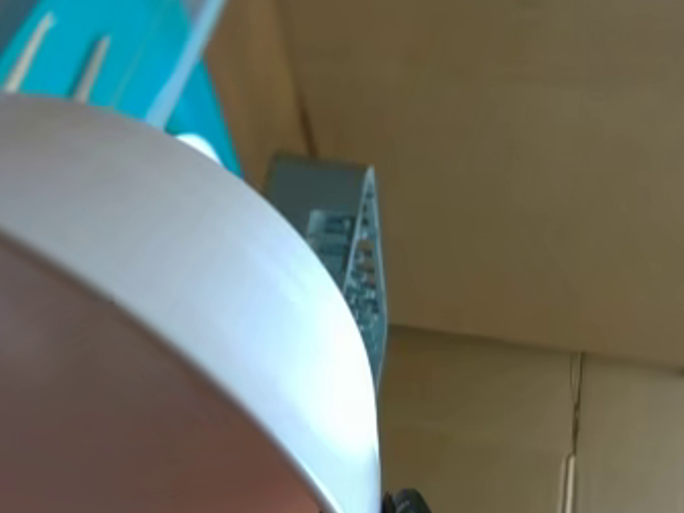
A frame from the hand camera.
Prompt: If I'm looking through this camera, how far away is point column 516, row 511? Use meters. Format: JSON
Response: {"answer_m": 1.142}

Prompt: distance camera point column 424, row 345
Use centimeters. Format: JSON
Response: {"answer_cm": 130.0}

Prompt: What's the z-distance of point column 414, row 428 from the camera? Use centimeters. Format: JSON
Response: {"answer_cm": 123.3}

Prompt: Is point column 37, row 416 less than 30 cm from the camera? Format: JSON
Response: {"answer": true}

